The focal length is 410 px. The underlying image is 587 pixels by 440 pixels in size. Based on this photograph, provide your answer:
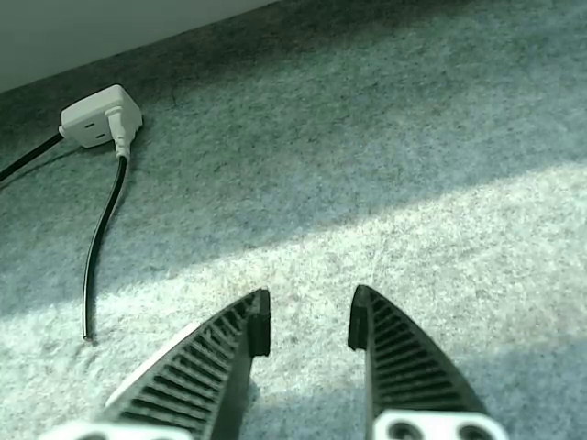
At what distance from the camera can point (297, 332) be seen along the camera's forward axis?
0.179 meters

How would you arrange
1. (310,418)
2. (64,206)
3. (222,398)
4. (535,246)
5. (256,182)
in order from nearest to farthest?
(222,398) → (310,418) → (535,246) → (256,182) → (64,206)

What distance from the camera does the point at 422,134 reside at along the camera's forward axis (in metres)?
0.229

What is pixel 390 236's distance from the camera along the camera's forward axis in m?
0.197

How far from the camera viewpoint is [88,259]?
0.230m

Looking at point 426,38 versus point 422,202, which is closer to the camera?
point 422,202

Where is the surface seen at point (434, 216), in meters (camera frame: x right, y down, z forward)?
(0.062, -0.002, 0.198)

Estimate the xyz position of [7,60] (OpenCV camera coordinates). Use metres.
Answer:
(-0.279, -0.152, 0.387)

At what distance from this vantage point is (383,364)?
0.096 meters

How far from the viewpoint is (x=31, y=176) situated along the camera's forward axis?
291 millimetres

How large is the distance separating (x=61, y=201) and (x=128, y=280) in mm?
92

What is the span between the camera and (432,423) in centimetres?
7.7

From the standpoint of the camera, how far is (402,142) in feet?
0.753

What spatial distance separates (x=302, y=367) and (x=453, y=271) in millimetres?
77

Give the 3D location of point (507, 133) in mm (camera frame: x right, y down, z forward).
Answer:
(106, -46, 216)

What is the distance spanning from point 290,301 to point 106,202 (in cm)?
14.1

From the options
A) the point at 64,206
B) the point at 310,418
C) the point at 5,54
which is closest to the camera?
the point at 310,418

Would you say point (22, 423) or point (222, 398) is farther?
point (22, 423)

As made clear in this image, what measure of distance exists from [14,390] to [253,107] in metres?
0.204

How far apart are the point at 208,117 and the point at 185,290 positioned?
0.426ft

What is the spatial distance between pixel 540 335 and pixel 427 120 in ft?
0.419

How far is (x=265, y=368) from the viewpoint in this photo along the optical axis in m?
0.173

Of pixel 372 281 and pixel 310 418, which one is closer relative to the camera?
pixel 310 418
